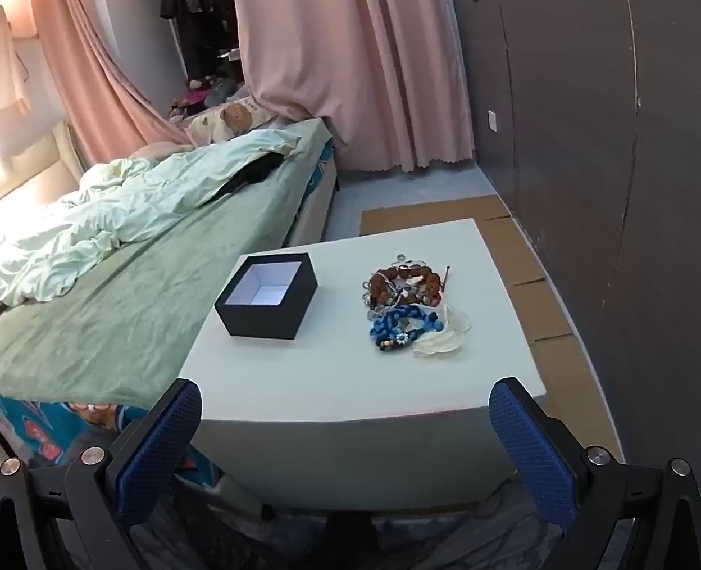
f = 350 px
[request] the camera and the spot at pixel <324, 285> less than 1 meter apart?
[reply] yes
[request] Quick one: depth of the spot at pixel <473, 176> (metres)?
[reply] approximately 1.783 meters
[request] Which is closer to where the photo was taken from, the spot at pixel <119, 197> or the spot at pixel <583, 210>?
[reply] the spot at pixel <583, 210>
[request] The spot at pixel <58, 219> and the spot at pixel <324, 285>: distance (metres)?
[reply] approximately 1.424 meters
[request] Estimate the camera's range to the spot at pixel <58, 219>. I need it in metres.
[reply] approximately 1.115 meters
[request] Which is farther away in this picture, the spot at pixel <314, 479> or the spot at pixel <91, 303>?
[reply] the spot at pixel <91, 303>
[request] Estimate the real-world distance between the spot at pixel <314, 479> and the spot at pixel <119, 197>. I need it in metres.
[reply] approximately 1.341 meters
